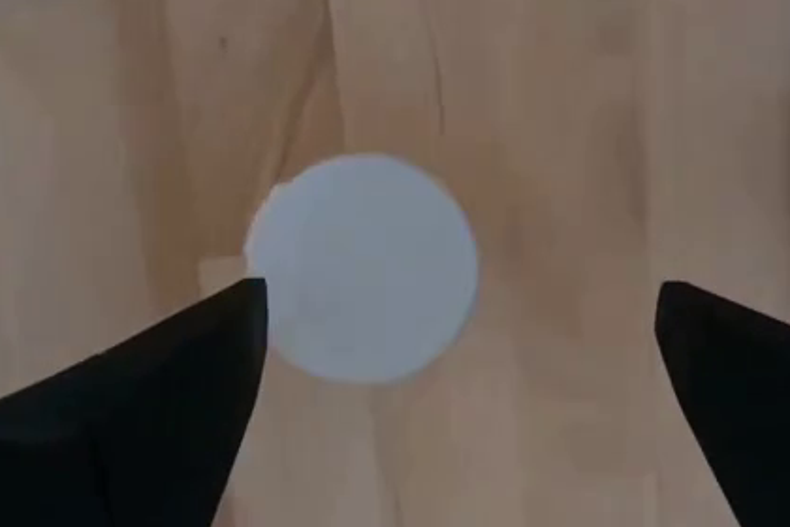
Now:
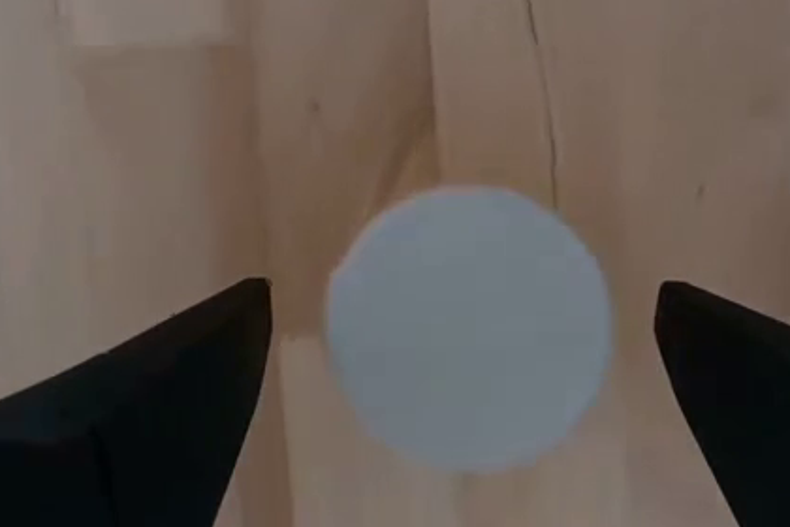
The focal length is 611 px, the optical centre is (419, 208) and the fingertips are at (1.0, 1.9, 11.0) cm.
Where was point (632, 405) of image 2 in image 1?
[509, 310]
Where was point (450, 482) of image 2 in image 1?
[361, 387]
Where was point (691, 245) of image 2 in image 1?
[551, 168]
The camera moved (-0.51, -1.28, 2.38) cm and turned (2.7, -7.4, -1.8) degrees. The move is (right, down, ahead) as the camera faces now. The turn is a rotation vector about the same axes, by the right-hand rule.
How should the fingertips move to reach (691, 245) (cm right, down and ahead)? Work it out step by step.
In image 1: (551, 168)
Lens distortion: small
Corrected for the turn = (551, 168) rotated by (-2.7, 7.4, 1.8) degrees = (637, 202)
Shift in x = 637 − 691 = -54 px
Pixels from centre = 637 − 419 = 218 px
Depth = (focal length × move right − pixels from centre × move ahead) ÷ shift = (611 × (-0.51) − 218 × 2.38) ÷ (-54) = (-311.61 − 518.84) ÷ (-54) = -830.45 ÷ (-54) = 15.4 cm
Right of the camera = (x − centre x) × depth ÷ focal length = (691 − 419) × 15.4 ÷ 611 = 6.9 cm
Down from the camera = (y − centre y) × depth ÷ focal length = (245 − 208) × 15.4 ÷ 611 = 0.9 cm
Offset = (right, down, depth) − fingertips = (6.9, 0.9, 15.4) − (1.0, 1.9, 11.0) = (5.9, -1.0, 4.4) cm
Between the fingers? no
